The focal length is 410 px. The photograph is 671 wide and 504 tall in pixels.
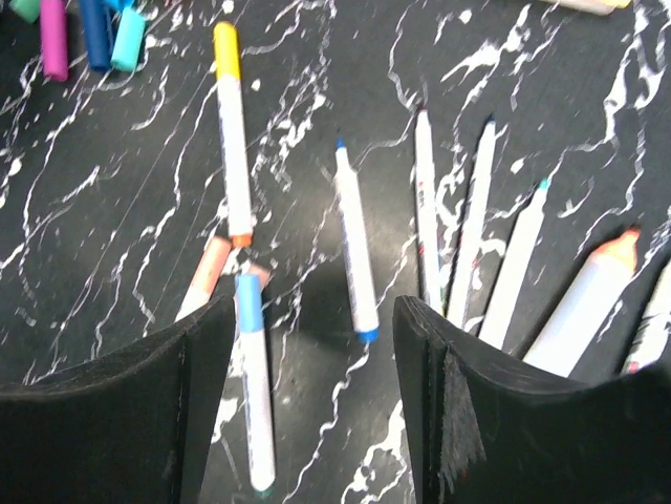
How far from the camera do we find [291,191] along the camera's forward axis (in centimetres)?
23.3

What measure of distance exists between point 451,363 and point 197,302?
0.564 ft

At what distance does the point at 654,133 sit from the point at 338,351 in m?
0.218

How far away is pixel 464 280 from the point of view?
0.223m

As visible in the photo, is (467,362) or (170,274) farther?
(170,274)

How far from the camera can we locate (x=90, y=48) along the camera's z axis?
22.5 centimetres

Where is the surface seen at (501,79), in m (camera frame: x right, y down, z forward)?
(0.094, -0.100, 0.233)

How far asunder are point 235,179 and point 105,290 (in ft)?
0.324

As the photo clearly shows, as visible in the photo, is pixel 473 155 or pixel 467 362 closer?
pixel 467 362

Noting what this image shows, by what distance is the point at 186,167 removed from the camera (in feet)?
0.767

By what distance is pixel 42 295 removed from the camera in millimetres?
234

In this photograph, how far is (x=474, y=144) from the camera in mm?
233

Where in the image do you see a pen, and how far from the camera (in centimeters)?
(355, 239), 22.3 centimeters

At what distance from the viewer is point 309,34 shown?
234 millimetres

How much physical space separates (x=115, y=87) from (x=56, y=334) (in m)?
0.145

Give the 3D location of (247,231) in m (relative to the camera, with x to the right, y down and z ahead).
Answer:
(-0.048, -0.013, 0.224)

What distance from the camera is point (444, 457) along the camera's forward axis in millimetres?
87
